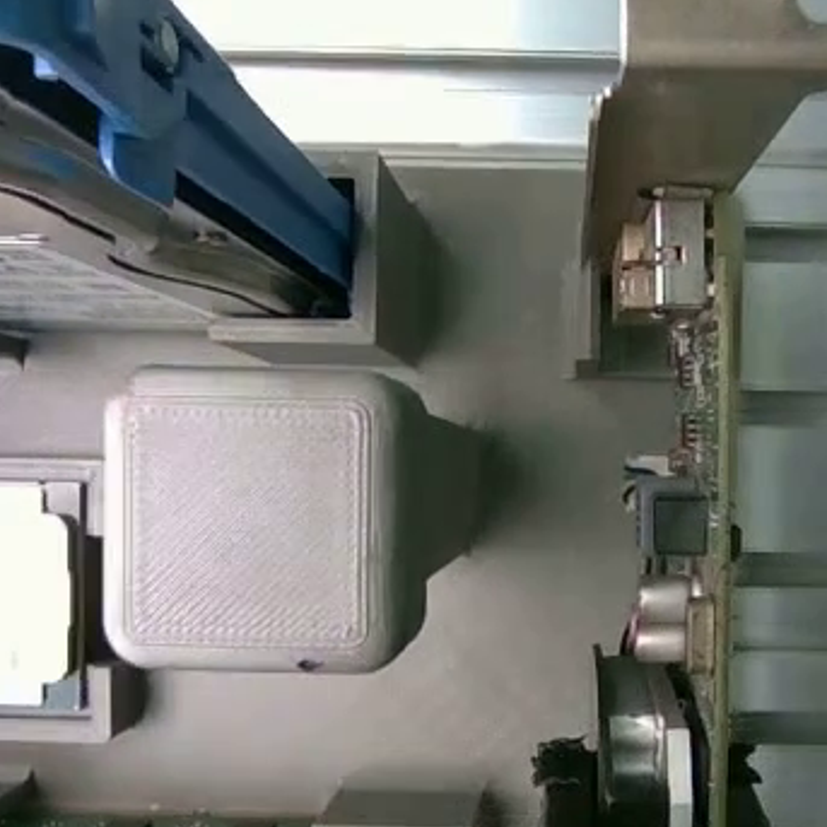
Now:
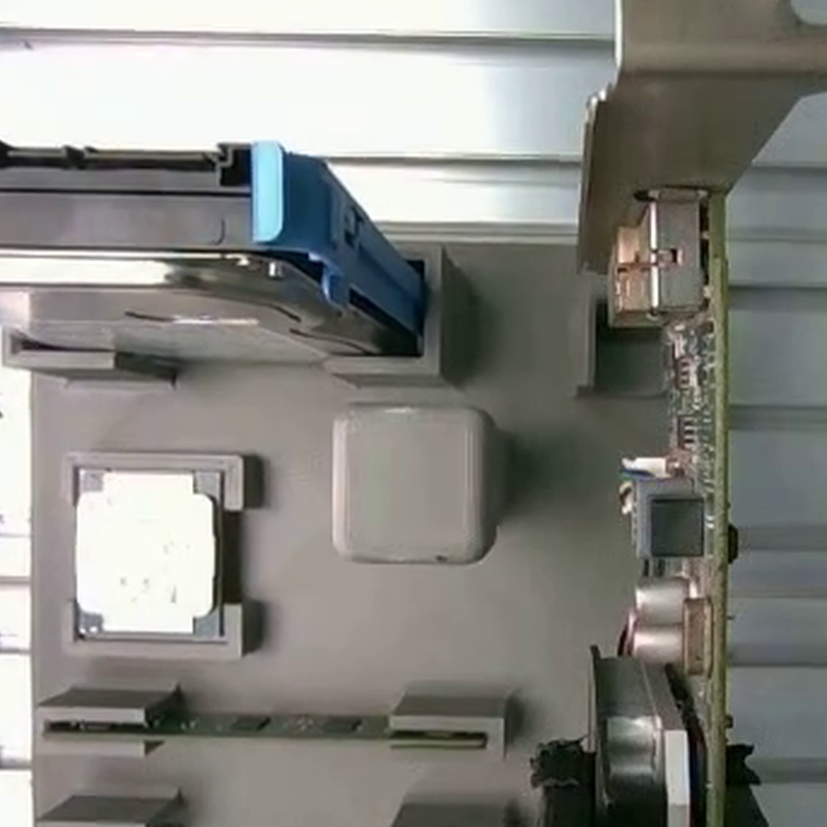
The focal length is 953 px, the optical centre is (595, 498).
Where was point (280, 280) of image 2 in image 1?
[9, 132]
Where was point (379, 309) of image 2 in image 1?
[264, 233]
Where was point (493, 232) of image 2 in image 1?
[469, 156]
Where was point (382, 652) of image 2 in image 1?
[308, 727]
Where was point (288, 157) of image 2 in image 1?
out of view
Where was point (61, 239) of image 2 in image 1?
out of view
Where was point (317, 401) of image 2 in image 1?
hidden
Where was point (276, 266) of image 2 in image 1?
out of view
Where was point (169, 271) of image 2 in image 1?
out of view
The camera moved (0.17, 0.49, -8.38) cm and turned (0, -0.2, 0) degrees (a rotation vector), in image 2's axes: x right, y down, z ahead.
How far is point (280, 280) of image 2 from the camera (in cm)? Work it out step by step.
Match in image 1: (9, 132)
Lens distortion: too large to triangulate
Estimated depth ≈ 17.4 cm
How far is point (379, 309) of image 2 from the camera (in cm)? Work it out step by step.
Match in image 1: (264, 233)
Lens distortion: small
Without the rotation = (264, 233) rotated by (0, 0.2, 0) degrees = (268, 233)
Disparity in x = 268 - 379 = -111 px
Pixels from centre = 268 - 595 = -327 px
Depth = (focal length × move right - pixels from centre × move ahead) / disparity = (953 × 0.17 - (-327) × (-8.38)) / (-111) = (162.01 - 2740.26) / (-111) = -2578.25 / (-111) = 23.2 cm
